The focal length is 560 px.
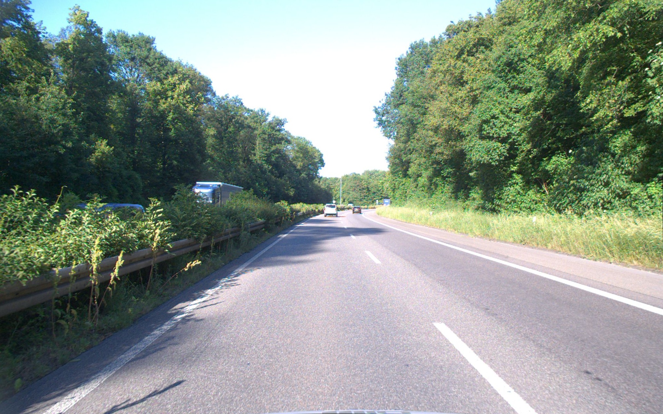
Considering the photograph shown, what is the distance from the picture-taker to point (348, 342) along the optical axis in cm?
646

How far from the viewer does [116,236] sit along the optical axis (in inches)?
313

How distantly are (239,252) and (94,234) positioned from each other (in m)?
9.45

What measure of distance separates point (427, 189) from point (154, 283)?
58202mm

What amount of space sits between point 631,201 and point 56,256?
20.9 metres

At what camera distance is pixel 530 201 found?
32.2m

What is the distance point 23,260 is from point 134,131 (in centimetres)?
6666

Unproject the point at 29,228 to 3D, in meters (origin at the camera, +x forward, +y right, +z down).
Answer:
(7.30, -4.03, 0.32)

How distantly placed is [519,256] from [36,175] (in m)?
35.2

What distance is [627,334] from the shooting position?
22.5 feet

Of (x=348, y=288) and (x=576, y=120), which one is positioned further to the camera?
(x=576, y=120)

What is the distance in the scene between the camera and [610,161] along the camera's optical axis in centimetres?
2342

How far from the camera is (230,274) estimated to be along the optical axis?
1232 cm

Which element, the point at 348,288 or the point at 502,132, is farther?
the point at 502,132

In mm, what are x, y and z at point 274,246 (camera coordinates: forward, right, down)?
(21204, -2362, 1552)

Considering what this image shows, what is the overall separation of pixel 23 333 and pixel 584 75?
20750 mm

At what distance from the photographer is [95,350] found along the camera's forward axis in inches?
234

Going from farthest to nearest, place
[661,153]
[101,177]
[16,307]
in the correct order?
[101,177], [661,153], [16,307]

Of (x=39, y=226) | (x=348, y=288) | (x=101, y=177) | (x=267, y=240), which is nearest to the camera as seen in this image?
(x=39, y=226)

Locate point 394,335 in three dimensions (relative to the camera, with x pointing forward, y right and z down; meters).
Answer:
(6.71, 0.70, 1.52)

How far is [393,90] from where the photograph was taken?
73.8 metres

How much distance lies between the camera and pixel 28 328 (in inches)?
225

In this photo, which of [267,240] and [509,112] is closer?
[267,240]
